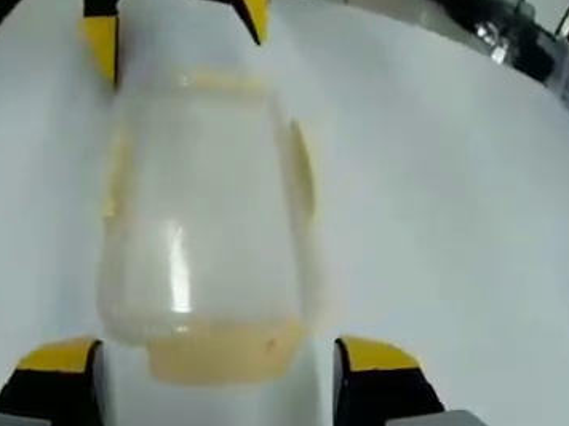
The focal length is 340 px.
I need to know which of the container at (200, 220) and pixel (167, 342) is farther from the camera.
container at (200, 220)

Looking from the camera, how much further away is pixel (272, 71) than pixel (371, 195) in centimetres? Digits only.
4.7

how far behind pixel (35, 361), depth-wise, is pixel (163, 205) in centimetres? Digits only.
10.0

Quick one: depth of pixel (253, 378) in centimetres? Digits only.
14.4

